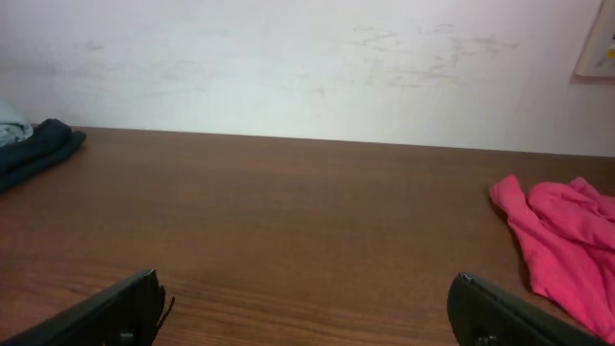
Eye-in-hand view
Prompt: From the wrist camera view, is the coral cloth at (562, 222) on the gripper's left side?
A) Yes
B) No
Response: B) No

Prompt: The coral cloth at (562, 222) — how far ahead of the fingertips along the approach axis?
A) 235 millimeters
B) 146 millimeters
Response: A) 235 millimeters

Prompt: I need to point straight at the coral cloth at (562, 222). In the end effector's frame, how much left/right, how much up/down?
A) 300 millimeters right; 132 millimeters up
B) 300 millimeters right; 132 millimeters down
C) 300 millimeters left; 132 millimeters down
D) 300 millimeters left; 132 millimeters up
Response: B) 300 millimeters right; 132 millimeters down

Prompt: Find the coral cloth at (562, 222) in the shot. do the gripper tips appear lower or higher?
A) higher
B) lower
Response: B) lower

